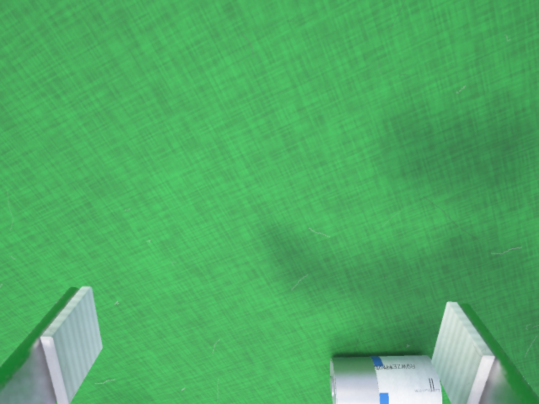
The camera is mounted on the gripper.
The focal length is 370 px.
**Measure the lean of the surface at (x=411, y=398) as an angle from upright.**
63 deg.

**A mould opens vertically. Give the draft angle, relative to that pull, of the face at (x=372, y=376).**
20 deg.

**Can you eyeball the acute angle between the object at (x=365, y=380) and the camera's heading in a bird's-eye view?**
84 deg.

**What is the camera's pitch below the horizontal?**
62 deg.

